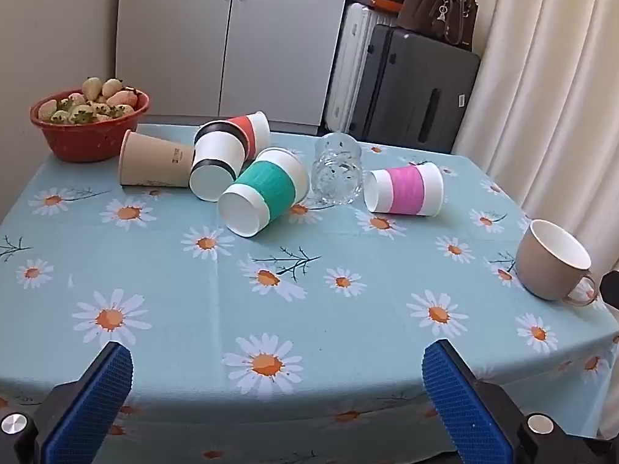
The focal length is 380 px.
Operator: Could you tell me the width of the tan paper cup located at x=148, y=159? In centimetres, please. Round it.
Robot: ~6 centimetres
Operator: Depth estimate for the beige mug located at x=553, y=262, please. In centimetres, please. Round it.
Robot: ~36 centimetres
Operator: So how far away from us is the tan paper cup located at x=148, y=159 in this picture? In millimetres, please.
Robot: ~421 millimetres
